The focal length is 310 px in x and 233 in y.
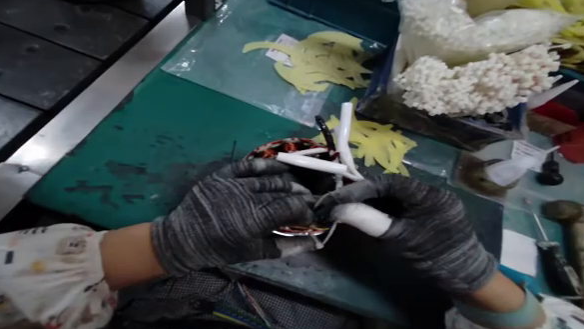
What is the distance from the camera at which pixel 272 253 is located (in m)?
0.26

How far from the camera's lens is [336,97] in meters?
0.42

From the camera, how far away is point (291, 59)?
1.368 feet

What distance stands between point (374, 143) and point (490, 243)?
0.707 feet

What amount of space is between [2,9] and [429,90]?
19.35 inches

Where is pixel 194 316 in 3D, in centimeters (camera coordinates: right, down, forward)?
(-12.9, 26.3, 40.8)

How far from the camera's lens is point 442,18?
29.0 cm

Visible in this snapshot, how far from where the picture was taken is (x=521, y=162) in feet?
1.33

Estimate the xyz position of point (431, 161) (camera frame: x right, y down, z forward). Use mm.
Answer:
(183, -6, 426)

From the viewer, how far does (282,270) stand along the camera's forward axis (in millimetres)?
320

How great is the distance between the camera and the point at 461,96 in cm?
31.0

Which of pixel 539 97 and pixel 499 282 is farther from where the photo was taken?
pixel 539 97

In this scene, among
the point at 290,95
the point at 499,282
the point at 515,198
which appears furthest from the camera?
the point at 515,198

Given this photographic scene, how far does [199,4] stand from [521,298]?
0.50m

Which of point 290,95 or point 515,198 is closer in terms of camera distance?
point 290,95

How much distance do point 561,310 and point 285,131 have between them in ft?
1.06

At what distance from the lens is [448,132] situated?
1.370 feet

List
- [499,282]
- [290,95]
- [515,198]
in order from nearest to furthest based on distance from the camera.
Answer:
[499,282], [290,95], [515,198]

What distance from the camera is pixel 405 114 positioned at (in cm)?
41.2

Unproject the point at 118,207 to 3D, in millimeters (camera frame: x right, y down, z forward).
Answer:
(-173, 56, 300)

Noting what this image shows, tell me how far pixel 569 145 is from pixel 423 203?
430mm

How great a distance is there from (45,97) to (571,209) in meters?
0.65
